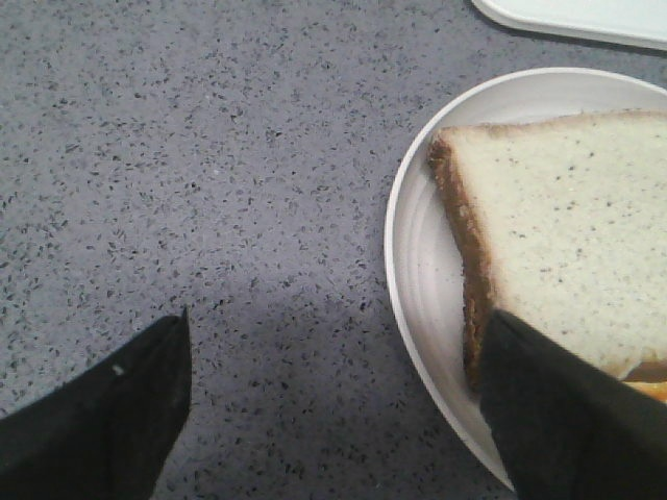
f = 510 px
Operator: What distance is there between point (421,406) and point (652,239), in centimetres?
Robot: 10.4 centimetres or so.
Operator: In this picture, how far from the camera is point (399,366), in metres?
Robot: 0.202 metres or so.
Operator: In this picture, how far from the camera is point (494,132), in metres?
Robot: That's 0.204 metres.
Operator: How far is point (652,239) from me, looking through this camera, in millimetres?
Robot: Approximately 183 millimetres.
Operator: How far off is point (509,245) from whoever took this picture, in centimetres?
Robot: Somewhere near 17.9 centimetres.
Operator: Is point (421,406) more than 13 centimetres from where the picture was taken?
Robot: Yes
